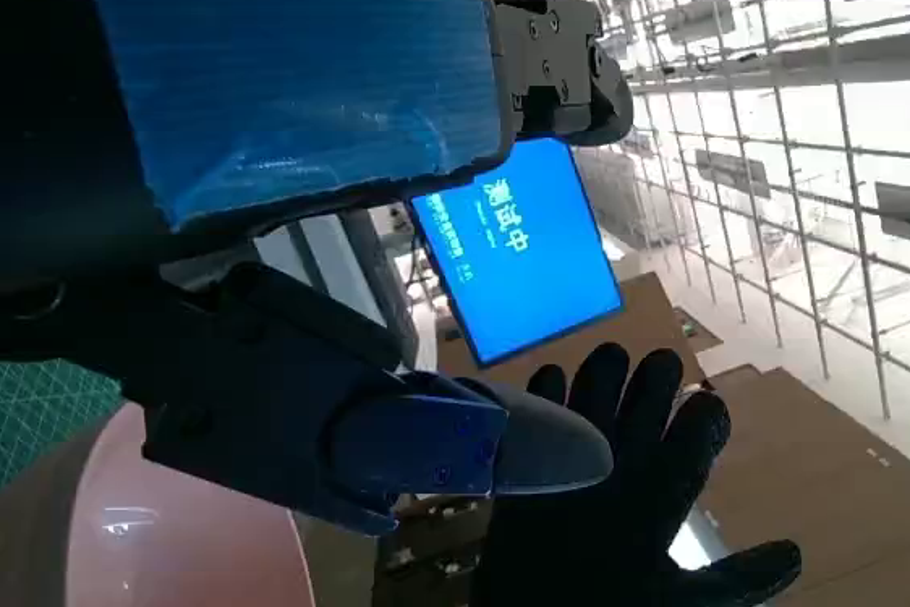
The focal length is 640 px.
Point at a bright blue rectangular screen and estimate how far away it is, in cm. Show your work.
Pixel: (514, 256)
Edges: (441, 283), (593, 215)
Size in the image = sqrt((593 - 441)^2 + (283 - 215)^2) = 167 px
Actual size: about 34.6 cm
Distance = focal length * actual size / size in the image = 640 * 34.6 / 167 = 132.6 cm
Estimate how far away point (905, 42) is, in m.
2.993
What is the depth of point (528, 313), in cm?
133.4
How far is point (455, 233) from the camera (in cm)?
125.9
